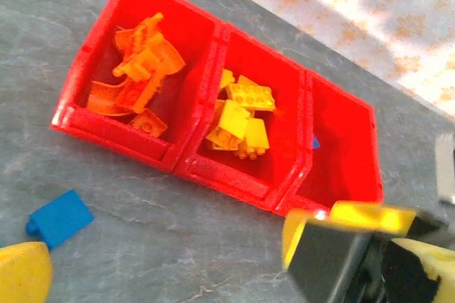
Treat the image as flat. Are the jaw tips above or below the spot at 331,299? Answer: Above.
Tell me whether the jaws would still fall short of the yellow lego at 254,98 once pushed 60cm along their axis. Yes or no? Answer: No.
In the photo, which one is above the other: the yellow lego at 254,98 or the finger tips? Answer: The yellow lego at 254,98.
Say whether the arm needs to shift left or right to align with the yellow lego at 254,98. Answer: Right.
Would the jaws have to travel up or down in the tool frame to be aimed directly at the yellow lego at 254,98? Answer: Down.
